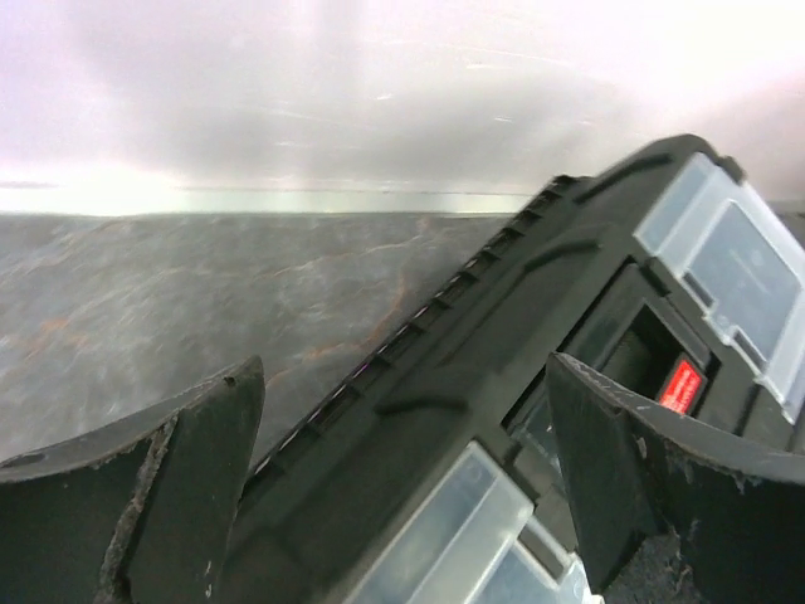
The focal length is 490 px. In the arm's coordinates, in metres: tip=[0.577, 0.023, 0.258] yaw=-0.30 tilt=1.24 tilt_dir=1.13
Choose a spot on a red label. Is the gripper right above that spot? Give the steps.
Red label: at (677, 397)
Going straight down, the gripper lands at: (320, 416)
Offset right in the picture ~ 0.161 m
Offset up in the picture ~ 0.007 m
Picture right, in the arm's axes = (cos(yaw), sin(yaw)) = (cos(-0.30), sin(-0.30)) = (0.955, -0.296)
Picture up, in the arm's axes = (-sin(yaw), cos(yaw)) = (0.296, 0.955)
Move = offset right * picture right + offset up * picture up = 0.161 * (0.955, -0.296) + 0.007 * (0.296, 0.955) = (0.156, -0.041) m
Goal = tip + move = (0.577, 0.023) + (0.156, -0.041) = (0.733, -0.018) m
Distance to move = sqrt(0.156**2 + (-0.041)**2) = 0.161 m
Lined up (within 0.02 m)? 0.161 >= 0.02, so no
